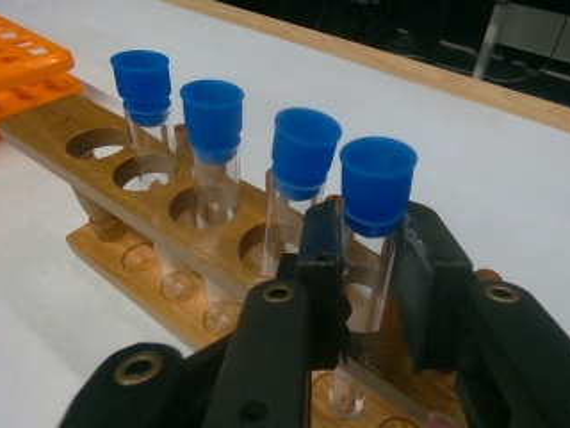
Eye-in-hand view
The blue cap located at column 378, row 159: how long (mm)? 19 millimetres.
How wide do my fingers need to spread to hold the blue cap located at column 378, row 159 (mm)? 13 millimetres.
Q: distance between the blue cap located at column 378, row 159 and the end test tube located at column 307, row 131 (mm)? 17 millimetres.
